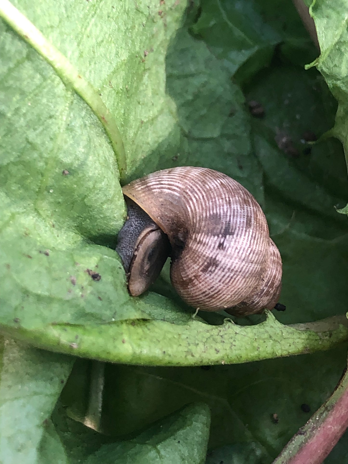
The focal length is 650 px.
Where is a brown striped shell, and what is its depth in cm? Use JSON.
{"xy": [212, 239], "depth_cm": 4.9}
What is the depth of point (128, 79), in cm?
4.6
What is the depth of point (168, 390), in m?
0.053
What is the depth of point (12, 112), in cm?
4.1
